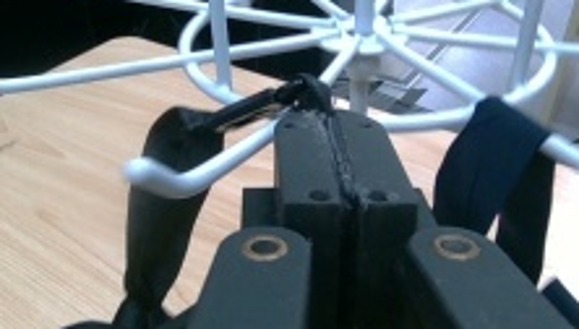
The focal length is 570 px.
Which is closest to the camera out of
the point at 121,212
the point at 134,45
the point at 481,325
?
the point at 481,325

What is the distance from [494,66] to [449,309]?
2015mm

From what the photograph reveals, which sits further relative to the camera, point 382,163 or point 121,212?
point 121,212

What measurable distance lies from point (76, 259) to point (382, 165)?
0.316 meters

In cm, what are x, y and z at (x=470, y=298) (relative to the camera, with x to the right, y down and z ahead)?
(2.0, 1.5, 6.3)

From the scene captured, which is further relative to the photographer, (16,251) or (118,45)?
(118,45)

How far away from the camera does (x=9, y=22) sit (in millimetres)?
1162

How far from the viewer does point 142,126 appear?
479 mm

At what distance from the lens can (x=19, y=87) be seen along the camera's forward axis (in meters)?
0.130

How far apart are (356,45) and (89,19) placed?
4.377 feet

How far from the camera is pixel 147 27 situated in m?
1.469

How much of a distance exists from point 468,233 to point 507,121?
0.029 m

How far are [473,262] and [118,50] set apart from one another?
0.575 meters

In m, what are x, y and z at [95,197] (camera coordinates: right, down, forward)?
(-0.140, 0.023, 0.409)

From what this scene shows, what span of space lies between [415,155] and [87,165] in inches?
10.08

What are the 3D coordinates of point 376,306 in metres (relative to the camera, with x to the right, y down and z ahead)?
(0.012, 0.020, 0.083)

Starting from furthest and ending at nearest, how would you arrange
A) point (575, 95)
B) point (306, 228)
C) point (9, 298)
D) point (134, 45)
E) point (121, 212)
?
1. point (575, 95)
2. point (134, 45)
3. point (121, 212)
4. point (9, 298)
5. point (306, 228)

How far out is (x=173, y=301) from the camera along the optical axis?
13.22 inches

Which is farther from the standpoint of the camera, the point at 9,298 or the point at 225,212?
the point at 225,212

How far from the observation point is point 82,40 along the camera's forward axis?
53.36 inches

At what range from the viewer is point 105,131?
474 mm

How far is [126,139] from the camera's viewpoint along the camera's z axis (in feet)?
1.527

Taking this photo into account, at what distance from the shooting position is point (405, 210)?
0.079 meters
